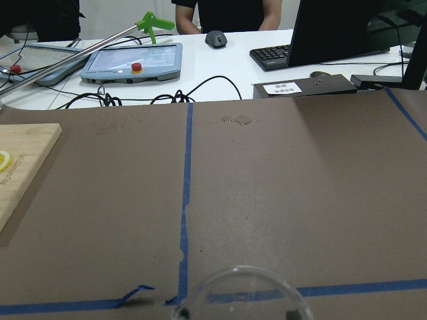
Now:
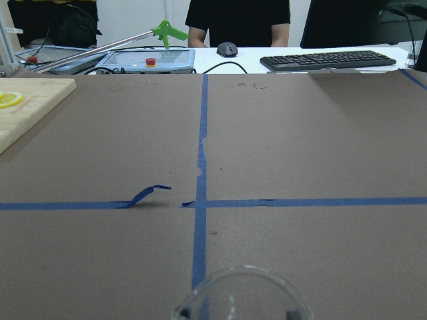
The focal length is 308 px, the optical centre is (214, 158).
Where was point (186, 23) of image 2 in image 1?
[172, 2]
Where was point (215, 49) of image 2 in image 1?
[204, 37]
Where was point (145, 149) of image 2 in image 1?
[131, 223]
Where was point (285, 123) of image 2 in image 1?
[265, 178]
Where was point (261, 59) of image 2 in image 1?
[250, 52]
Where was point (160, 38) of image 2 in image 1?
[145, 31]
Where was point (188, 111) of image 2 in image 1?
[172, 163]
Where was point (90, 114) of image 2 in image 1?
[78, 173]
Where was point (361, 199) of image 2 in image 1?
[326, 286]
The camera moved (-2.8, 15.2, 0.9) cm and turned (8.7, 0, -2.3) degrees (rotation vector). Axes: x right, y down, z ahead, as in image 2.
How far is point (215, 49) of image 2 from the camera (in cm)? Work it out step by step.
Match in image 1: (204, 37)
Lens distortion: small
Without the rotation = (204, 37) rotated by (-8.7, 0, 2.3) degrees = (208, 88)
Parallax in y = 88 - 49 = 39 px
Pixels from centre = 88 - 158 = -70 px
Depth = (focal length * move down - pixels from centre * move ahead) / parallax = (308 * 15.2 - (-70) * 0.9) / 39 = (4681.6 - (-63)) / 39 = 4744.6 / 39 = 121.7 cm
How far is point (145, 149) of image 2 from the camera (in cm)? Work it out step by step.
Match in image 1: (131, 223)
Lens distortion: small
Without the rotation = (131, 223) rotated by (-8.7, 0, 2.3) degrees = (124, 270)
Parallax in y = 270 - 149 = 121 px
Pixels from centre = 270 - 158 = 112 px
Depth = (focal length * move down - pixels from centre * move ahead) / parallax = (308 * 15.2 - 112 * 0.9) / 121 = (4681.6 - 100.8) / 121 = 4580.8 / 121 = 37.9 cm
